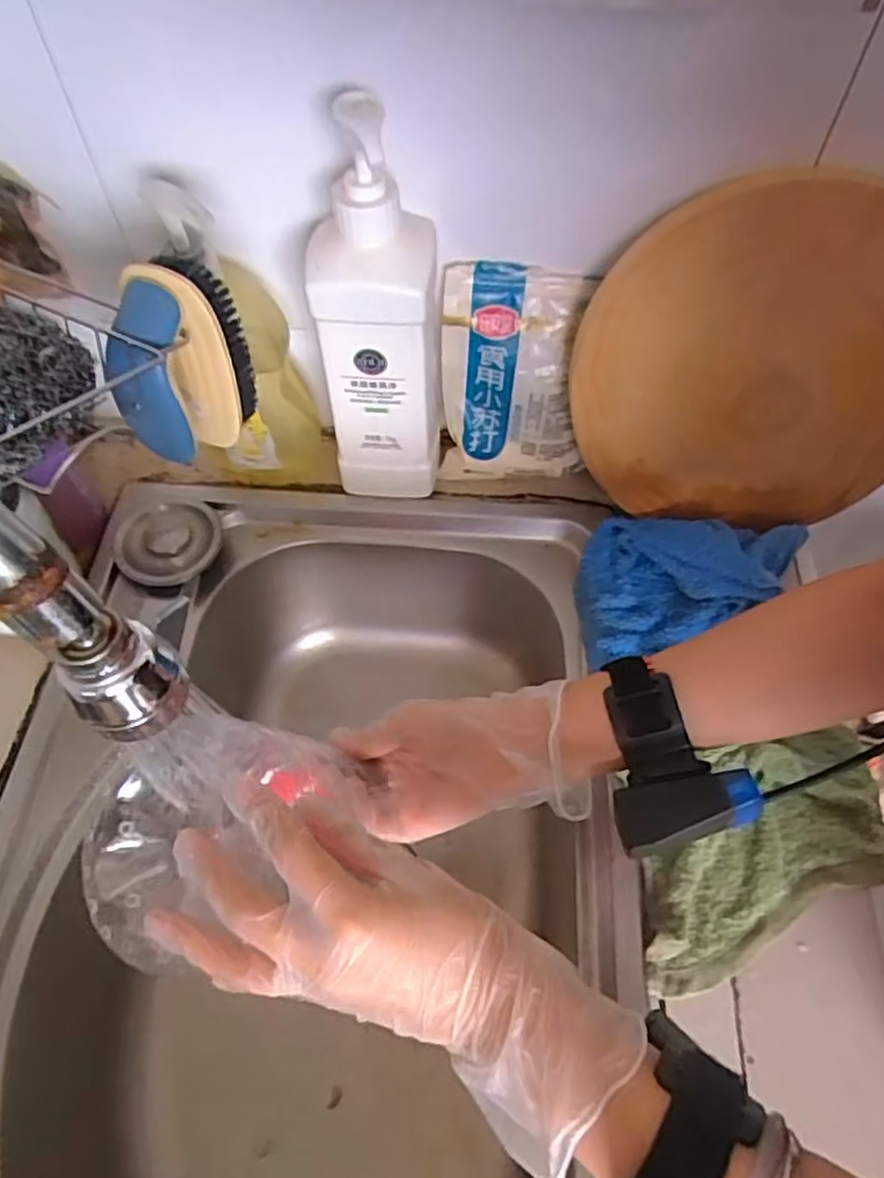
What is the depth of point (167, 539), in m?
0.57
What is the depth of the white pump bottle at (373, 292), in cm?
50.0
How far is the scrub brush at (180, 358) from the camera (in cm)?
39.7
